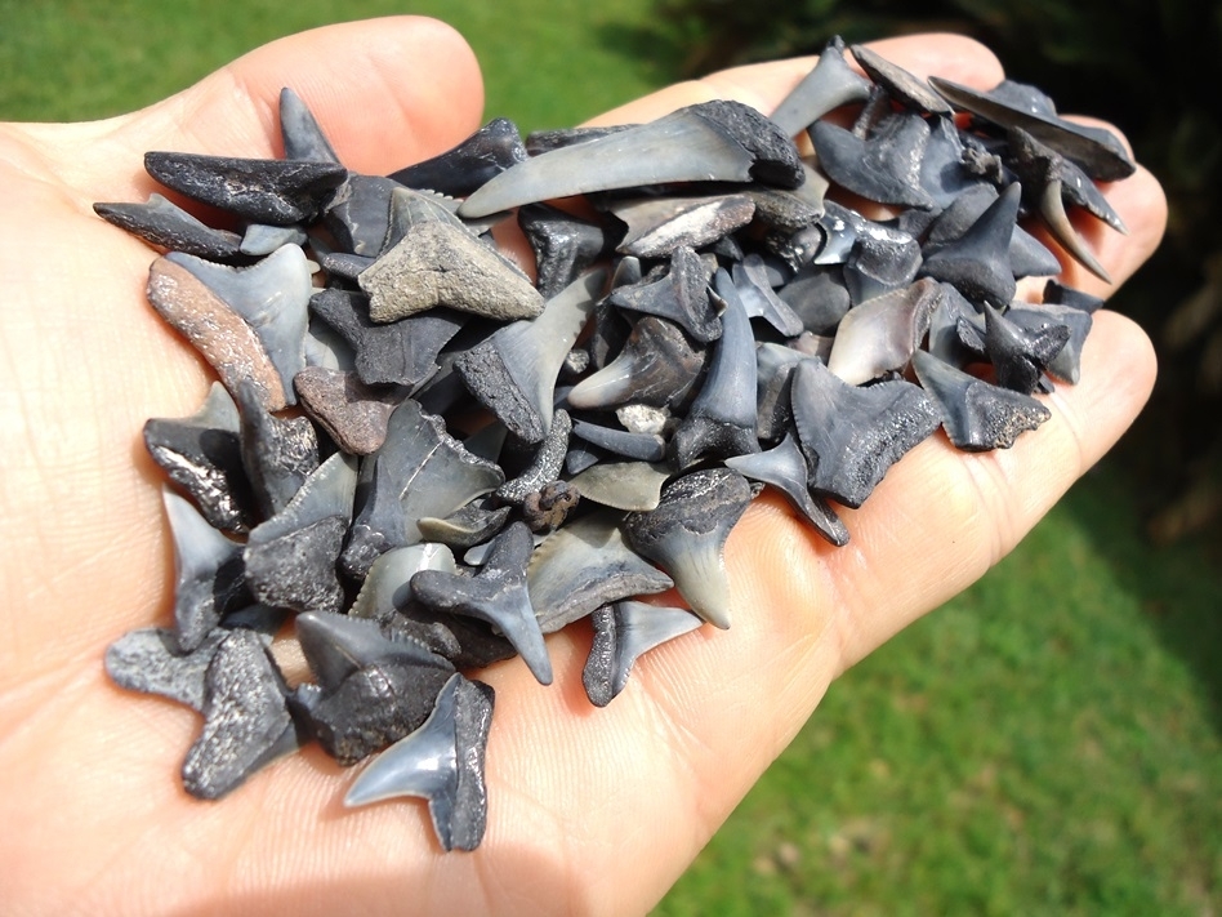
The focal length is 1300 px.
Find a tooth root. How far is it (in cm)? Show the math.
Pixel: (440, 765)
Opposite edges: (433, 829), (476, 681)
Size in pixels = sqrt((476 - 433)^2 + (829 - 681)^2) = 154 px
Physical size ≈ 1.7 cm
Distance from the camera = focal length * physical size / size in pixels = 1300 * 1.7 / 154 = 14.4 cm
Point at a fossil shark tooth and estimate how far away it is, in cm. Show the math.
Pixel: (652, 157)
Opposite edges: (459, 209), (786, 137)
Size in pixels = sqrt((786 - 459)^2 + (209 - 137)^2) = 335 px
Physical size ≈ 4.3 cm
Distance from the camera = focal length * physical size / size in pixels = 1300 * 4.3 / 335 = 16.7 cm
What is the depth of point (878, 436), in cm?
15.8
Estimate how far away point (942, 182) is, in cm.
18.6
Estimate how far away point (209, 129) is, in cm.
17.6
